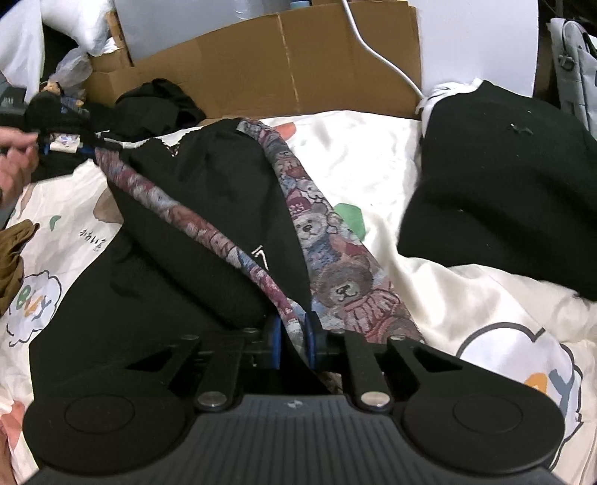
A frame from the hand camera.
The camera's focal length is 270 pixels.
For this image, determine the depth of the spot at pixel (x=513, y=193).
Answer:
17.2 cm
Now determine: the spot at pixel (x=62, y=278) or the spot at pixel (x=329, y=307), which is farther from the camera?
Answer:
The spot at pixel (x=62, y=278)
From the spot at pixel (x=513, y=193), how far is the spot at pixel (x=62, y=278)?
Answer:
54.4 cm
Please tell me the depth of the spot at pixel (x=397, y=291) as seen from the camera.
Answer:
18.5 cm
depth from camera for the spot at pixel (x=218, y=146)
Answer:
37.6 cm
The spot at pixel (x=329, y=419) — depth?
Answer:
5.0 cm
